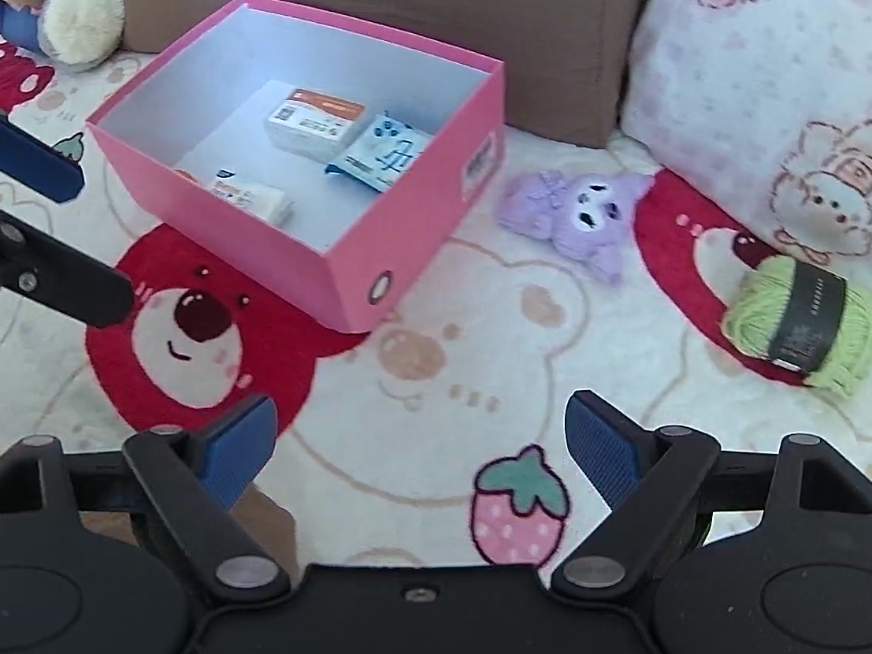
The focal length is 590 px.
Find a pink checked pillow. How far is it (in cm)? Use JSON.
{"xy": [842, 53], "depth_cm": 30.1}
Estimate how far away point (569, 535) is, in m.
0.320
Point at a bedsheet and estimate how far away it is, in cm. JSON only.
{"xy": [422, 440], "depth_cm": 36.8}
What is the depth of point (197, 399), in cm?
39.3
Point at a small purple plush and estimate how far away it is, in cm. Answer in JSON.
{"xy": [584, 217], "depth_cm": 41.7}
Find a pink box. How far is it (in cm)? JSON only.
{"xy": [352, 248], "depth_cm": 34.0}
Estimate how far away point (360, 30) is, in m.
0.465
